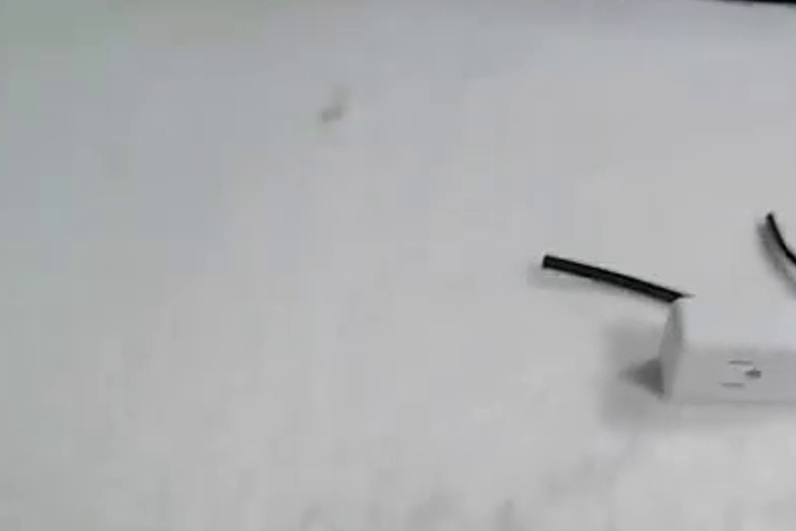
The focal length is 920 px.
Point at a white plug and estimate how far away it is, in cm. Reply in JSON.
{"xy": [724, 353], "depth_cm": 23.6}
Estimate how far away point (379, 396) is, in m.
0.247
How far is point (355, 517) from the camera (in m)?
0.228
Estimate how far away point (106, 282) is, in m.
0.268
